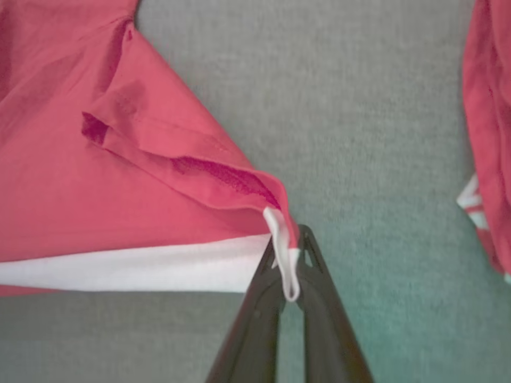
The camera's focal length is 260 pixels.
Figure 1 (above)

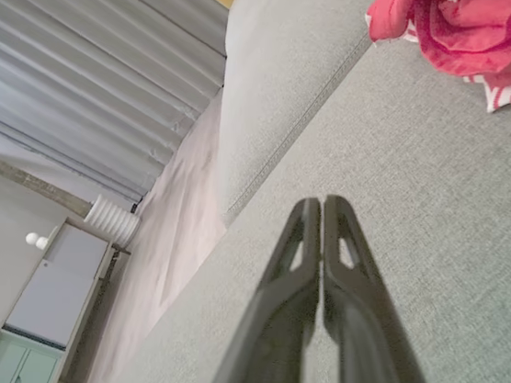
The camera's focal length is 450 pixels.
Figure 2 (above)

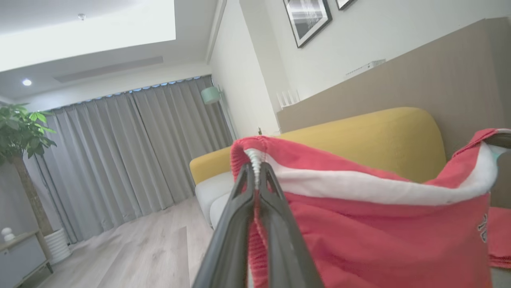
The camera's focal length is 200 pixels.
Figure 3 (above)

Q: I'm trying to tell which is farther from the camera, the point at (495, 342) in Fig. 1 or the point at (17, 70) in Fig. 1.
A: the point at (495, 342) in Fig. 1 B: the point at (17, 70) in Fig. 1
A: B: the point at (17, 70) in Fig. 1
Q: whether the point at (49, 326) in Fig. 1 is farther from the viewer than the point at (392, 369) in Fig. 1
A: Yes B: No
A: A: Yes
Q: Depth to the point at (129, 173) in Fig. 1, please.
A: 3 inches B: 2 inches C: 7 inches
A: C: 7 inches
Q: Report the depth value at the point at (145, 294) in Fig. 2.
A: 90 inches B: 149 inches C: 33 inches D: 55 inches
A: A: 90 inches
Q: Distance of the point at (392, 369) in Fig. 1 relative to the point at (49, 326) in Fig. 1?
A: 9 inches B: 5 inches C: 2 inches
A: A: 9 inches
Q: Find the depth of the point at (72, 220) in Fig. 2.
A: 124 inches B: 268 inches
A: A: 124 inches
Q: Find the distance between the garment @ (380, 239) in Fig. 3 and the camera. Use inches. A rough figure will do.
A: 4 inches
